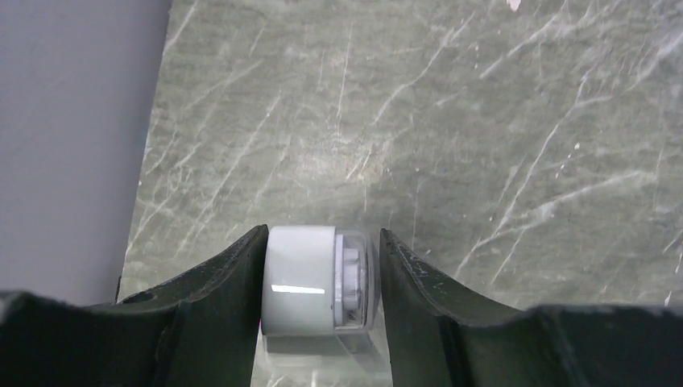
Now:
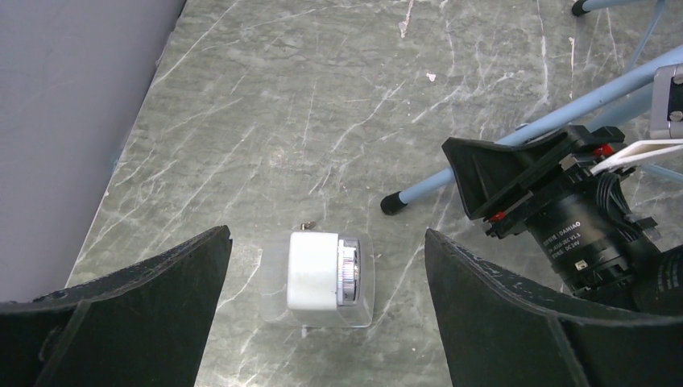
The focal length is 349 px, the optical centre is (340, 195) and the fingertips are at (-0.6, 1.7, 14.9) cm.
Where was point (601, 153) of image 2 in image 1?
out of view
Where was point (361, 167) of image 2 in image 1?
[409, 143]
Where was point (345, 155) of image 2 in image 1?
[390, 128]
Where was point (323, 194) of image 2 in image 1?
[363, 179]
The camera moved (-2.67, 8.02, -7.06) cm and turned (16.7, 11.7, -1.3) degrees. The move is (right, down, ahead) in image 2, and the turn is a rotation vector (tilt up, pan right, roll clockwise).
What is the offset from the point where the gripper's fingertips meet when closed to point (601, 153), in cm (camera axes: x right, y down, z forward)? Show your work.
In image 1: out of view, so can't triangulate
Depth ≈ 22.0 cm
Right of the camera ≈ 16.7 cm
Down from the camera ≈ -2.7 cm
From the fingertips = (right, down, depth) − fingertips = (16.7, -2.7, 22.0) − (-0.6, 1.7, 14.9) = (17.3, -4.4, 7.1) cm
Between the fingers? no
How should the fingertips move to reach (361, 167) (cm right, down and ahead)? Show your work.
In image 1: (409, 143)
Lens distortion: small
With the camera's turn undone = (409, 143) rotated by (-16.7, -11.7, 1.3) degrees = (336, 247)
Parallax in y = 247 − 167 = 80 px
Pixels from centre = 247 − 195 = 52 px
Depth = (focal length × move down − pixels from centre × move ahead) / parallax = (349 × 8.02 − 52 × (-7.06)) / 80 = (2798.98 − (-367.12)) / 80 = 3166.1 / 80 = 39.6 cm
Right of the camera = (x − centre x) × depth / focal length = (361 − 340) × 39.6 / 349 = 2.4 cm
Down from the camera = (y − centre y) × depth / focal length = (167 − 195) × 39.6 / 349 = -3.2 cm
From the fingertips = (right, down, depth) − fingertips = (2.4, -3.2, 39.6) − (-0.6, 1.7, 14.9) = (3.0, -4.9, 24.7) cm
Between the fingers? no
